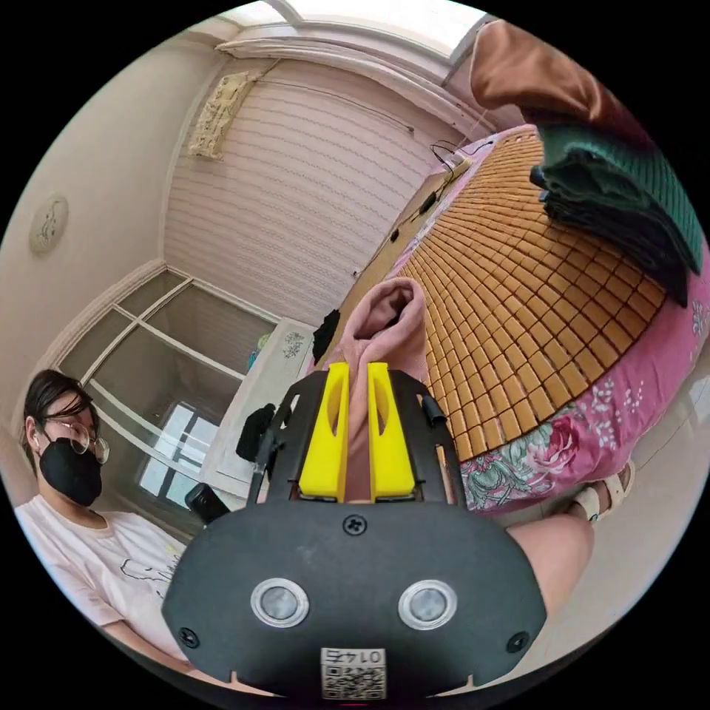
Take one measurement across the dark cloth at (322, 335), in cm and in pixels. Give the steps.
Actual span: about 52.9 cm
Endpoints: (313, 356), (336, 309)
Span in the image = sqrt((336 - 313)^2 + (356 - 309)^2) = 52 px
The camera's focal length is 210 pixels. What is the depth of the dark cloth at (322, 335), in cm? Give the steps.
Depth = focal length * actual span / span in the image = 210 * 52.9 / 52 = 213.6 cm
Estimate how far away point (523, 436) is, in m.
0.203
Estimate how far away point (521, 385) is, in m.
0.230
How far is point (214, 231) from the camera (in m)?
1.680
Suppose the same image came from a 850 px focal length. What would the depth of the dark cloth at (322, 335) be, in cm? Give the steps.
Depth = focal length * actual span / span in the image = 850 * 52.9 / 52 = 864.7 cm
